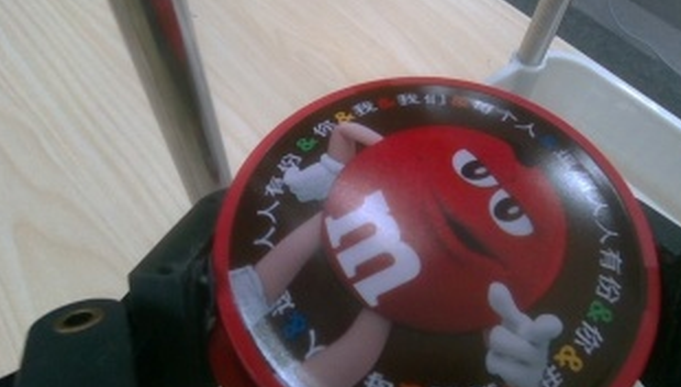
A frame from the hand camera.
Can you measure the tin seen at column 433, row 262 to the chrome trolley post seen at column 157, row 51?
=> Roughly 2.4 in.
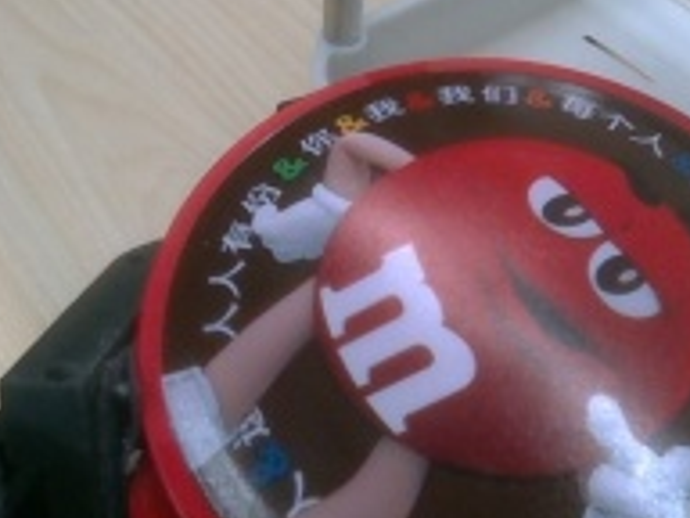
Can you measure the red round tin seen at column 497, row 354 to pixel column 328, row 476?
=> Roughly 0.7 in.
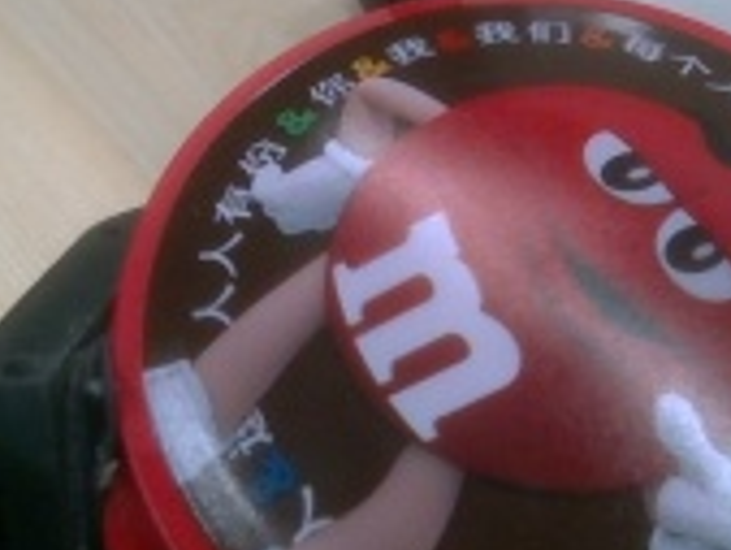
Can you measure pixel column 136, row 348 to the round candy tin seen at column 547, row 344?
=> Roughly 1.2 in.
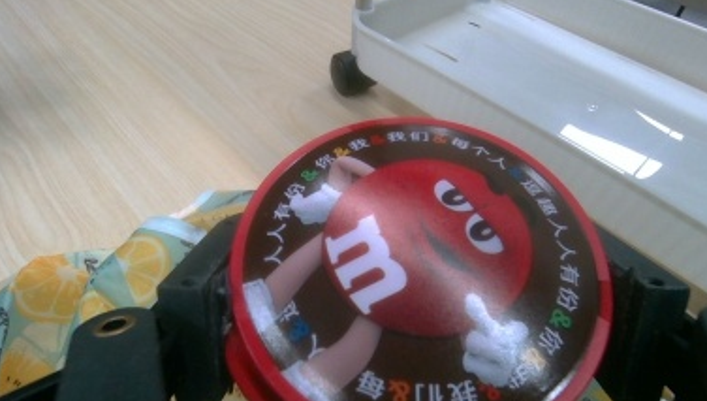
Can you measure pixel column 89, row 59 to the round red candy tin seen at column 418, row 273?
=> Roughly 16.2 in.
